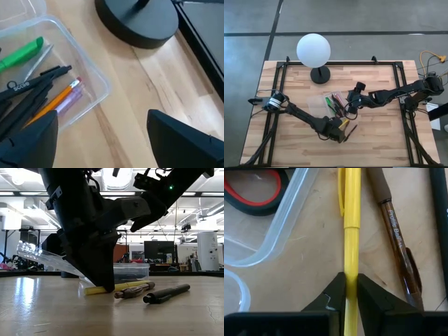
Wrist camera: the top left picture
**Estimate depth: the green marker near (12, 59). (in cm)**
About 23.6cm from the camera.

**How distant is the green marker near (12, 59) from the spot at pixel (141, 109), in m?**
Looks like 0.180m.

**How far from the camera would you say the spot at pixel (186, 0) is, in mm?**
It's roughly 2345mm from the lens.

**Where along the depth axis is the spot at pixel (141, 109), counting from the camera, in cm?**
Roughly 30.2cm from the viewpoint.

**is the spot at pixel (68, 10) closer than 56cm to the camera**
yes

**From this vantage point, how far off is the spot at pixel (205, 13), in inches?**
Approximately 94.2in.

